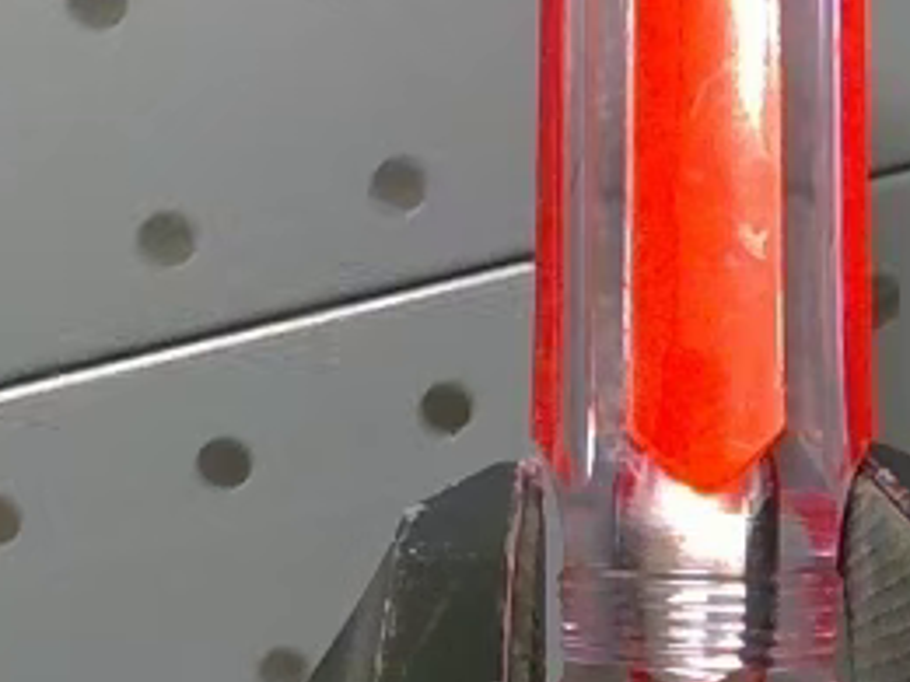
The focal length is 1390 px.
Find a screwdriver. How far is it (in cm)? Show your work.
Location: (698, 271)
Edge pixels: (537, 388), (869, 388)
Size in pixels = 869 − 537 = 332 px
Real size ≈ 2.4 cm
Distance from the camera = focal length × real size ÷ size in pixels = 1390 × 2.4 ÷ 332 = 10.0 cm
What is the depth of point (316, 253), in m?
0.16
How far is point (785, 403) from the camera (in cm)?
9.7
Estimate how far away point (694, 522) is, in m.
0.10
